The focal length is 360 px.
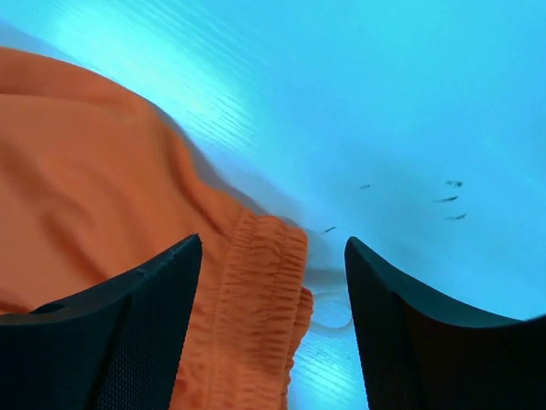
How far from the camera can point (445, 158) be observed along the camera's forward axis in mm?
224

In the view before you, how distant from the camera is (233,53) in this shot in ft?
0.710

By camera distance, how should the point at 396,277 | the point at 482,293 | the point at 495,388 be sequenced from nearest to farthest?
the point at 495,388 → the point at 396,277 → the point at 482,293

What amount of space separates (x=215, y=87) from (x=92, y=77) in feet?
0.241

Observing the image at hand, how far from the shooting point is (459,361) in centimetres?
5.1

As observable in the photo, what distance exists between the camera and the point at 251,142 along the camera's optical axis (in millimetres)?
225

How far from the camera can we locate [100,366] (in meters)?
0.073

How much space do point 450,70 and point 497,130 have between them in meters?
0.048

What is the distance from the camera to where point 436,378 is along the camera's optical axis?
0.194ft

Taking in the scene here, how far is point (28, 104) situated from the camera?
0.216 meters

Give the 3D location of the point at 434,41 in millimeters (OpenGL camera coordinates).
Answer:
(98, 99, -213)

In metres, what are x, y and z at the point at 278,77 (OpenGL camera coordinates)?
(0.003, 0.077, -0.218)

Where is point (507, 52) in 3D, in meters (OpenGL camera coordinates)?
(0.144, 0.093, -0.212)

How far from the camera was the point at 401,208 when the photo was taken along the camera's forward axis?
23.0 cm

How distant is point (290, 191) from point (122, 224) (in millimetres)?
106

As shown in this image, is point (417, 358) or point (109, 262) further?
point (109, 262)

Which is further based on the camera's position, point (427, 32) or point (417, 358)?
point (427, 32)

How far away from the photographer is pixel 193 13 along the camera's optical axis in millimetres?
213

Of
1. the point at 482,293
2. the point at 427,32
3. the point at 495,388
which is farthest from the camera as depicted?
the point at 482,293

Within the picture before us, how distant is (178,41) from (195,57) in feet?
0.045

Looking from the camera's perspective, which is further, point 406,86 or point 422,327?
point 406,86

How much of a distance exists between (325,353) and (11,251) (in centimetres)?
21.4

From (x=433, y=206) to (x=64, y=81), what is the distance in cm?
24.0
